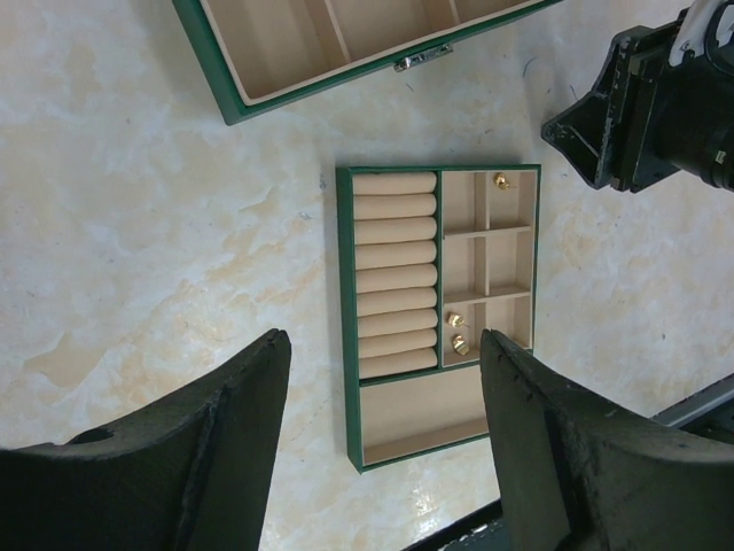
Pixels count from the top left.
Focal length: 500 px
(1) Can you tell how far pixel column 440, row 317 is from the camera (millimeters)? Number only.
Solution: 360
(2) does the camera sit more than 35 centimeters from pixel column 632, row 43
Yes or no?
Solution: no
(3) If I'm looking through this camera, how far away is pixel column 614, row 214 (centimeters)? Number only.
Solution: 43.7
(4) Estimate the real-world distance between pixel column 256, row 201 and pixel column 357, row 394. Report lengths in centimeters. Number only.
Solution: 14.8
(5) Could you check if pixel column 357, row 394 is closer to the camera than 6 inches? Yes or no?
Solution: no
